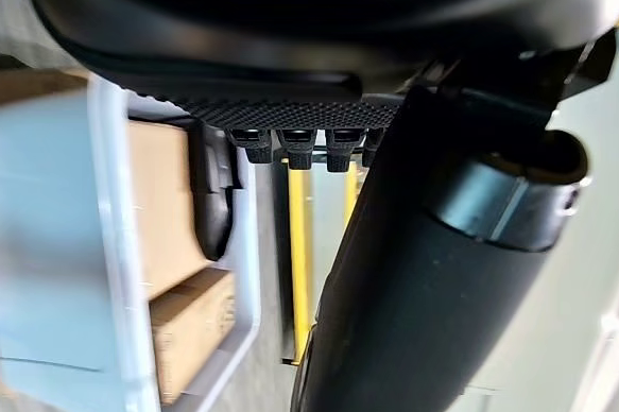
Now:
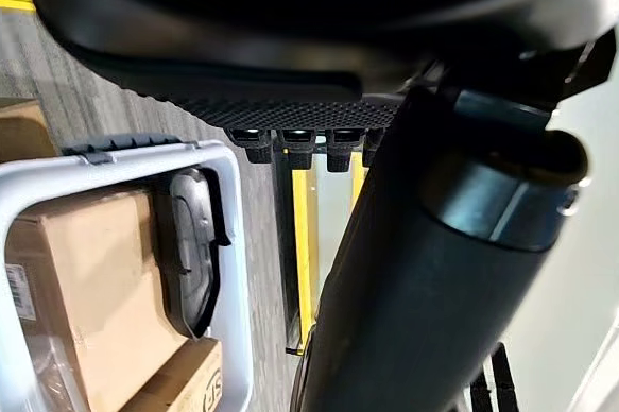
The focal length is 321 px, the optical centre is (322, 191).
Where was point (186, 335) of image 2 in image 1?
[207, 255]
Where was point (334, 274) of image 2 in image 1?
on the gripper
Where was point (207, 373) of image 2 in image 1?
[222, 292]
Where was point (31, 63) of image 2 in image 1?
hidden
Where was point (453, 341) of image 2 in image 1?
on the gripper
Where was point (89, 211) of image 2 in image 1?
[151, 130]
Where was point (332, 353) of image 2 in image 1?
on the gripper
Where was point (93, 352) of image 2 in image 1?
[145, 235]
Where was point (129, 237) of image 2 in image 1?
[173, 159]
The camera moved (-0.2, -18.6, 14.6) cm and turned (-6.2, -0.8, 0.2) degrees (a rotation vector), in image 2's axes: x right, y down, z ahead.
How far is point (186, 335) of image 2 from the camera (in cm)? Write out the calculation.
Same point in image 1: (207, 255)
Lens distortion: small
With the camera's turn undone = (207, 255) rotated by (6.2, 0.8, -0.2) degrees = (214, 220)
Parallax in y = 220 − 335 = -115 px
Pixels from centre = 220 − 191 = 29 px
Depth = (focal length × move down − pixels from centre × move ahead) ÷ parallax = (321 × (-18.6) − 29 × 14.6) ÷ (-115) = (-5970.6 − 423.4) ÷ (-115) = -6394 ÷ (-115) = 55.6 cm
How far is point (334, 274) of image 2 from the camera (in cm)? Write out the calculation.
Same point in image 1: it moves with the camera, so can't triangulate
Estimated depth ≈ 7.4 cm
